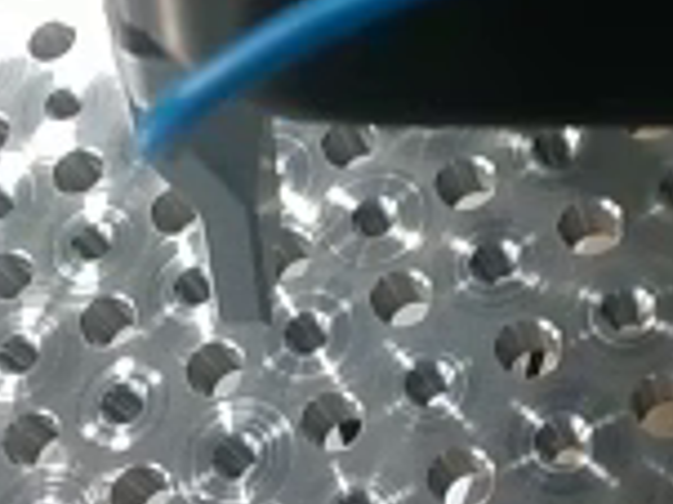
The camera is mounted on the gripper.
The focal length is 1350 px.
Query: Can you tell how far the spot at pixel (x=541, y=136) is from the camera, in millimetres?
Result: 195
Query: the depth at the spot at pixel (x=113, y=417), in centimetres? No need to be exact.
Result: 20
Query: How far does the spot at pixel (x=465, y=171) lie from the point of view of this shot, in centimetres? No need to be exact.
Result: 20
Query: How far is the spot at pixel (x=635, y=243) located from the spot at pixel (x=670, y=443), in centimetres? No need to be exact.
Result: 3
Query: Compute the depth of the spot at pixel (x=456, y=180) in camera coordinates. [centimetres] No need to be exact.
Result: 20
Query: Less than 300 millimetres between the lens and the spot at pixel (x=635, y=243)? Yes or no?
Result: yes
